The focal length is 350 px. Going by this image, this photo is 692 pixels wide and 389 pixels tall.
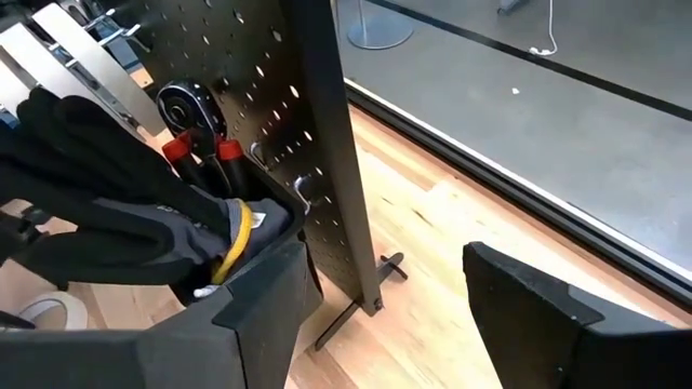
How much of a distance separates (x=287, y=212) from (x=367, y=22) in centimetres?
246.1

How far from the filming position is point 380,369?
0.341 metres

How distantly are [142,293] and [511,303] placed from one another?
1.539 feet

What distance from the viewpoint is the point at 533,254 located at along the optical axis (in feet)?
1.275

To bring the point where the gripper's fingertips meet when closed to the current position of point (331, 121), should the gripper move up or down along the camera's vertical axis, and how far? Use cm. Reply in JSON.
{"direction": "up", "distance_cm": 5.3}

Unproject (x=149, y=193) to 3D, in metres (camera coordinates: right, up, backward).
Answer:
(-0.110, 0.001, -0.188)

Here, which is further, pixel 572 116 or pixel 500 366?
pixel 572 116

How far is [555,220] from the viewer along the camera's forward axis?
1.314 ft

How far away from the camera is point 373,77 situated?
2023 millimetres

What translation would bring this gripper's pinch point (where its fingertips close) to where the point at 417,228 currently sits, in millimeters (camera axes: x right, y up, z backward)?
(70, -21, -321)

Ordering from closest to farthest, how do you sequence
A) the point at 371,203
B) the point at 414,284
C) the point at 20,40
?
the point at 20,40
the point at 414,284
the point at 371,203

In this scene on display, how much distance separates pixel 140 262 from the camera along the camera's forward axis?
177 mm

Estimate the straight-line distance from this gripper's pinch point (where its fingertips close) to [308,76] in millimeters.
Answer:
78

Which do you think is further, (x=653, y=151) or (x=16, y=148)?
(x=653, y=151)

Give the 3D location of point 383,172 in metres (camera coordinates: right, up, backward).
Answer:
(0.043, 0.034, -0.490)

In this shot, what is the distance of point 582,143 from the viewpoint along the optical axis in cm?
152.9

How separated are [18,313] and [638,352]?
617mm

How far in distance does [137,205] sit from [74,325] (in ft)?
1.148

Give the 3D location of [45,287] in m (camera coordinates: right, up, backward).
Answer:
(-0.403, -0.120, -0.454)

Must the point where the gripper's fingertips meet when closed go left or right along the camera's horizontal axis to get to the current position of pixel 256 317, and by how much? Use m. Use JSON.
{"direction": "left", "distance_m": 0.028}

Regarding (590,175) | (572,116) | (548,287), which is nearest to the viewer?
(548,287)

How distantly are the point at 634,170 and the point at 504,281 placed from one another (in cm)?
174.2

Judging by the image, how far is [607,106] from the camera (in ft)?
5.361

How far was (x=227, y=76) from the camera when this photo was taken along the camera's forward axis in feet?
0.614

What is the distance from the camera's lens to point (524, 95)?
175.1 centimetres

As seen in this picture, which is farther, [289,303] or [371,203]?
[371,203]

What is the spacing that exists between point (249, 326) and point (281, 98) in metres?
0.123
